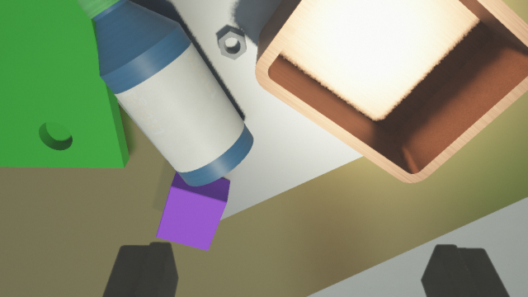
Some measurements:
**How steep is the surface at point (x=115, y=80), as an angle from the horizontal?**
about 25 deg

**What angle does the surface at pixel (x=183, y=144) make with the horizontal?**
about 2 deg

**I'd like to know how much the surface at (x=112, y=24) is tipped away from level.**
about 35 deg

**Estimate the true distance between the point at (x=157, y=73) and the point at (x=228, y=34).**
about 6.7 cm

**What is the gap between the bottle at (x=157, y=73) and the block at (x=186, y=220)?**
about 1.8 cm

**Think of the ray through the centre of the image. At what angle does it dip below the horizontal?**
about 59 deg

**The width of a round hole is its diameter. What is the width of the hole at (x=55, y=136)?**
about 2.8 cm

